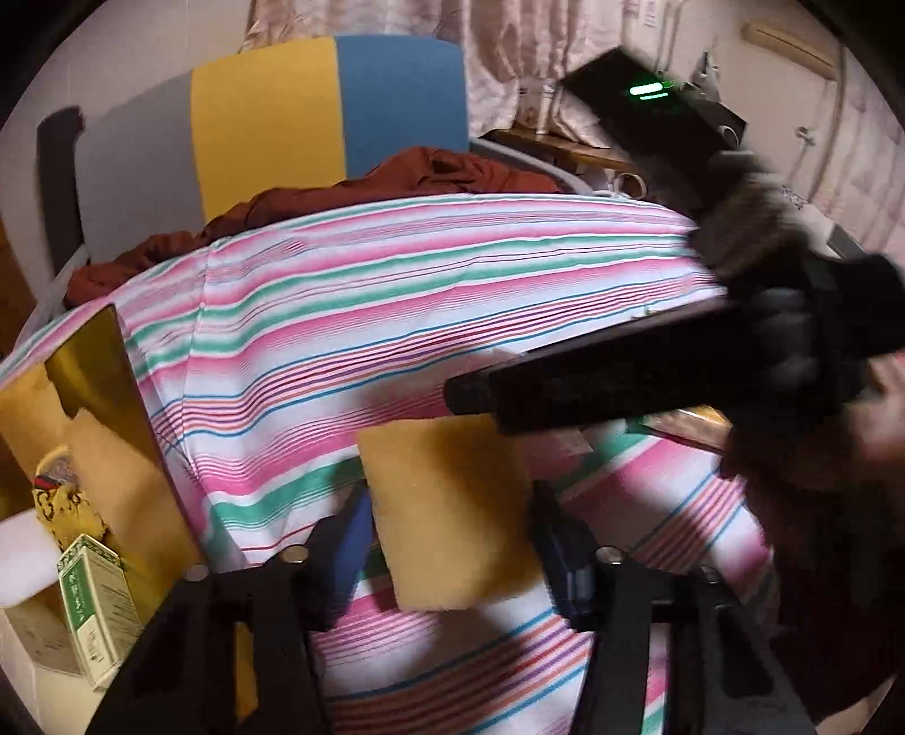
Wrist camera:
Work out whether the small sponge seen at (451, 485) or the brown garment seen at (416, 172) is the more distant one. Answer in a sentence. The brown garment is further.
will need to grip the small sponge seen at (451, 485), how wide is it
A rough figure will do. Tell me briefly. 54 mm or so.
